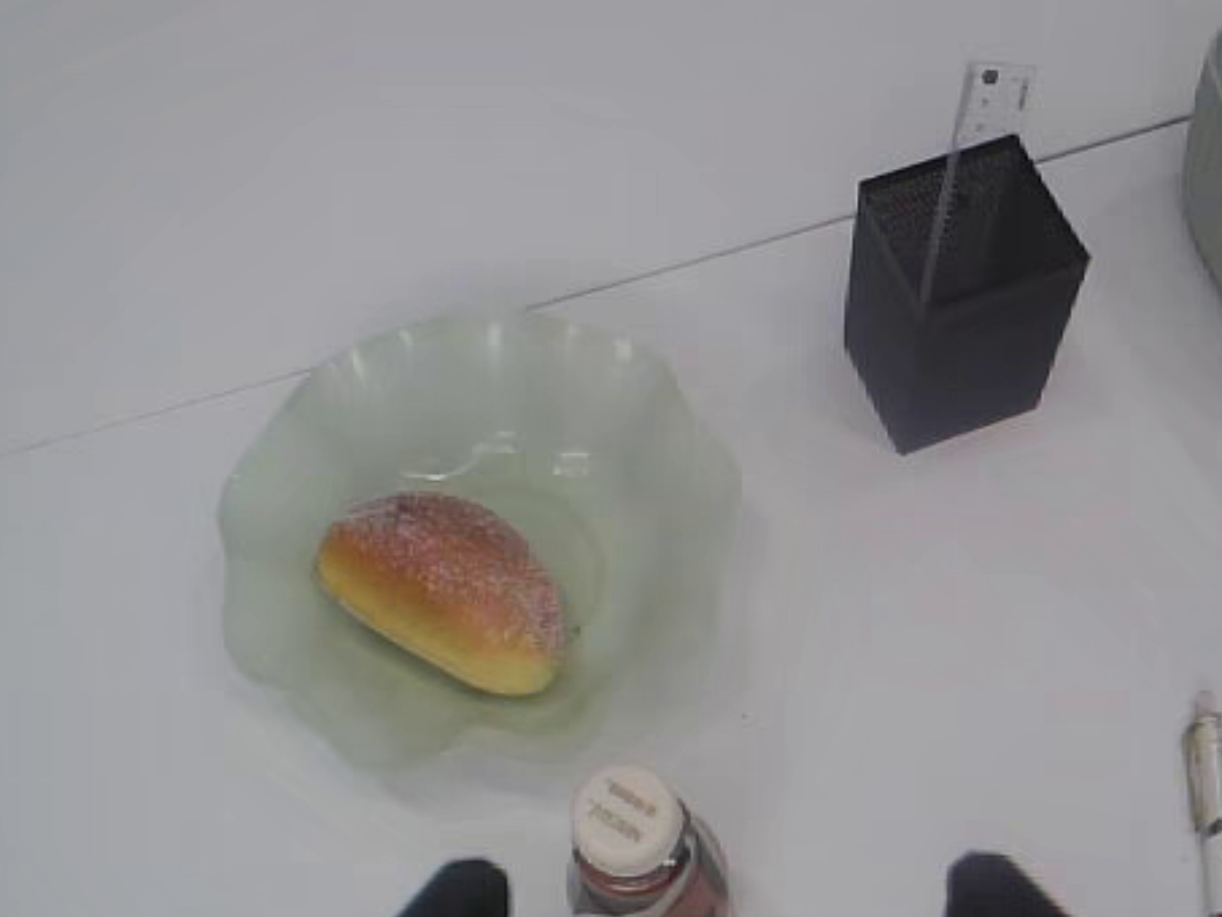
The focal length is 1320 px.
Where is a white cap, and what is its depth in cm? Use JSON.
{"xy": [629, 815], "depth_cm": 38.4}
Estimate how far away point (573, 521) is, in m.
0.61
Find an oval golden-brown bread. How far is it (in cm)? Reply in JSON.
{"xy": [424, 567], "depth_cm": 53.4}
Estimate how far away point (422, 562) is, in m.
0.53
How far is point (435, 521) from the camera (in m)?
0.55
